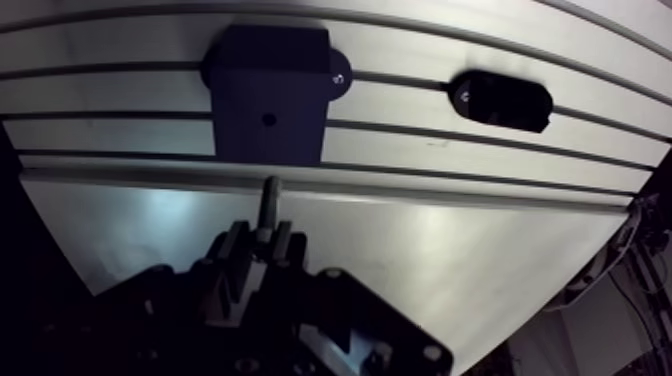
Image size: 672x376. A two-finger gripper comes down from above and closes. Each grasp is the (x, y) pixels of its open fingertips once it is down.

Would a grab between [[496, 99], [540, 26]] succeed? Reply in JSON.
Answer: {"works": false, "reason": "finger_hits_object"}

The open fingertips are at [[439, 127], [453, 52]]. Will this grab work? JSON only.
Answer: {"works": false, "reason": "slips"}

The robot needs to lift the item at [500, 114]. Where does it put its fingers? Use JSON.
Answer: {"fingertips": [[492, 129], [507, 58]]}

